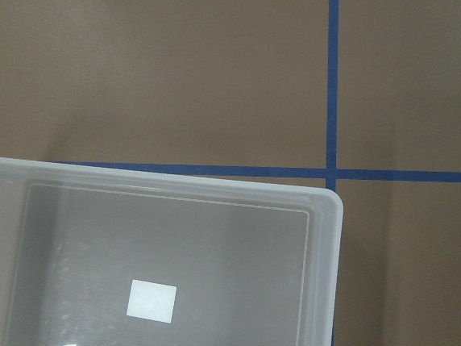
Operator: Distance of the white label at x=152, y=300 from the lens? Reply in plain English.
Robot: The distance from the camera to the white label at x=152, y=300 is 14.6 inches.
Operator: What's the grasp width for the white label at x=152, y=300? Reply in plain English.
Robot: Side to side, the width of the white label at x=152, y=300 is about 1.7 inches.
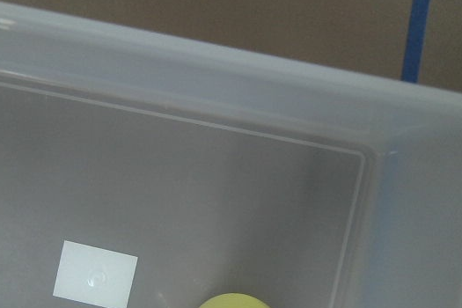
Operator: Distance of the white label at x=95, y=275 from the lens? Reply in plain English.
Robot: The distance from the camera to the white label at x=95, y=275 is 9.7 inches.
